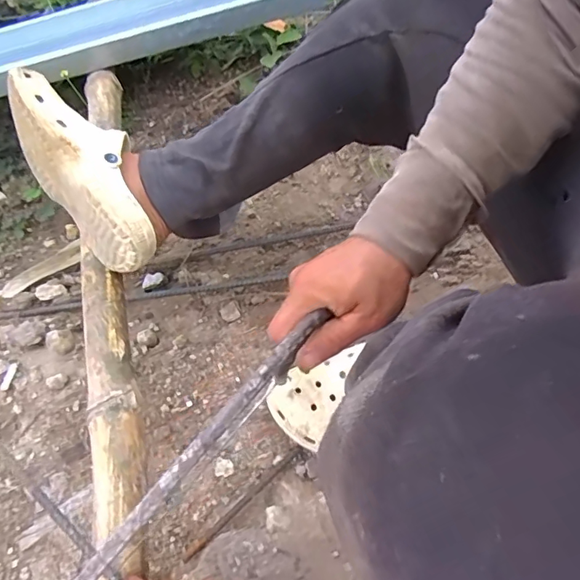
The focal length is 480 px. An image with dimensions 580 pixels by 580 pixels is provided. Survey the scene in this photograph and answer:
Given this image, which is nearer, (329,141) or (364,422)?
(364,422)

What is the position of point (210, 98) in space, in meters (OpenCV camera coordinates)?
(-0.141, -0.337, 0.822)

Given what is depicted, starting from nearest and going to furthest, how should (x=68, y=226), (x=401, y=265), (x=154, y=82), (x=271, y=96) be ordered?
1. (x=401, y=265)
2. (x=271, y=96)
3. (x=68, y=226)
4. (x=154, y=82)

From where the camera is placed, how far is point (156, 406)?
1.882 ft

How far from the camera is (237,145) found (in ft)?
1.71

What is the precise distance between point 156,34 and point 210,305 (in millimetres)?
414

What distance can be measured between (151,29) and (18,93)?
282 mm

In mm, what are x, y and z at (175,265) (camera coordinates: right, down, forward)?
(-172, -37, 701)

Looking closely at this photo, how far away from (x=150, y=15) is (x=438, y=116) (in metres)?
0.62

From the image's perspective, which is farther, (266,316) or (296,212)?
(296,212)

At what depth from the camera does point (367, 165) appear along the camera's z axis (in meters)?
0.80

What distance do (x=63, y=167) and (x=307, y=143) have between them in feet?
0.90

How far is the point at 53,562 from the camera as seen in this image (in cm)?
48.0

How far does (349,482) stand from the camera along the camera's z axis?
5.76 inches

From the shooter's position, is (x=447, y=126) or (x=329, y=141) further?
(x=329, y=141)

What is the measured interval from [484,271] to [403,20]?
0.35 m

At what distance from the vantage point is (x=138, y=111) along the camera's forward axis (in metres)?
0.82

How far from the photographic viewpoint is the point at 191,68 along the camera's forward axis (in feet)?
2.75

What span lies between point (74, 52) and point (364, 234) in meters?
0.58

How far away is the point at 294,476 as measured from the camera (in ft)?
1.72

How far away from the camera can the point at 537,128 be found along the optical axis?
1.176 feet

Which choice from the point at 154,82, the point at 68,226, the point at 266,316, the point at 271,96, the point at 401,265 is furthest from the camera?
the point at 154,82

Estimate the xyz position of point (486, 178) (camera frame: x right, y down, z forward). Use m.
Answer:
(0.144, -0.083, 0.363)
